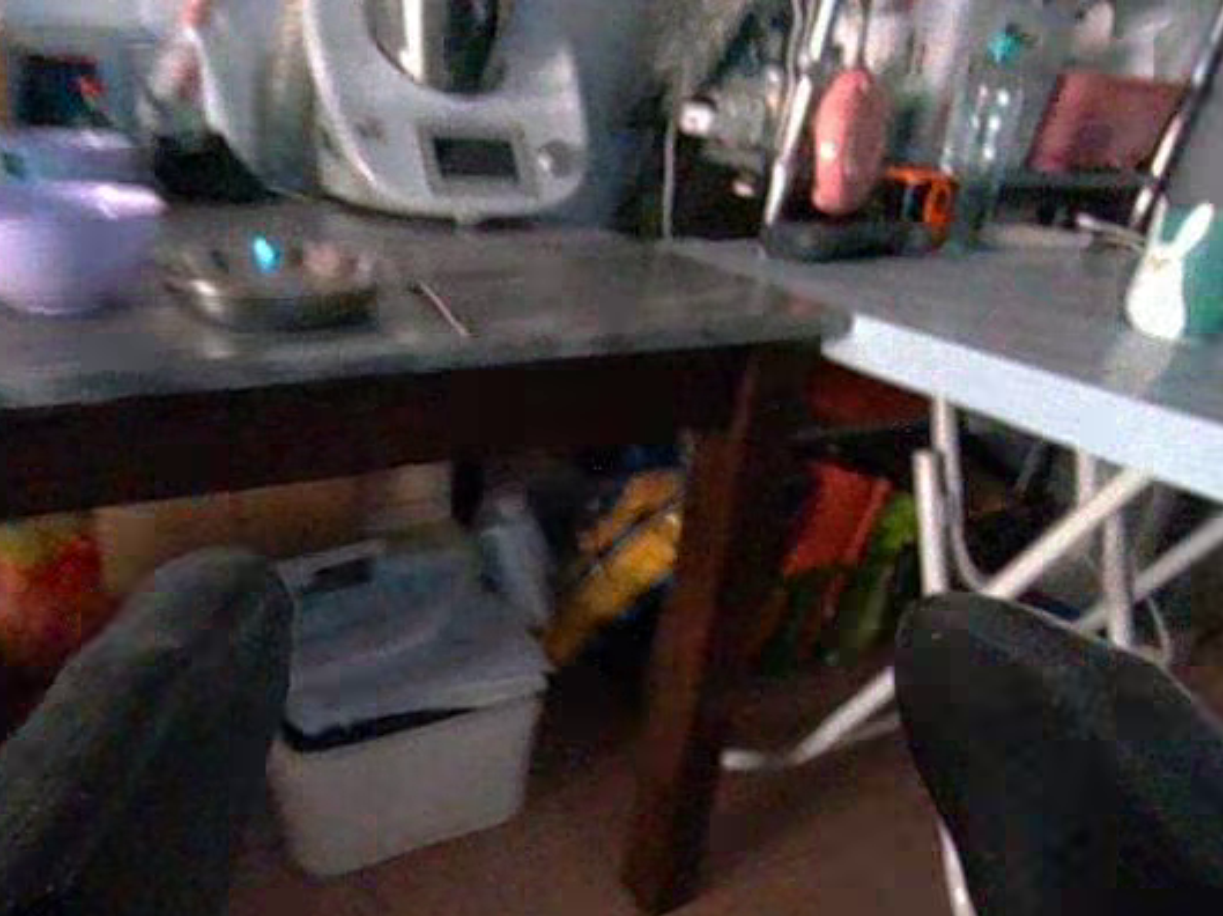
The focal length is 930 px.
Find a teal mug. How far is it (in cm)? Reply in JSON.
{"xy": [1201, 267], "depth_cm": 68.8}
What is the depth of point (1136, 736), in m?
0.069
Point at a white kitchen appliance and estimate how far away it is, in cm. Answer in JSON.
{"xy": [414, 144], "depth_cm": 93.0}
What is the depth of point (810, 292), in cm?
80.6
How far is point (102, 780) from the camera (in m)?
0.063
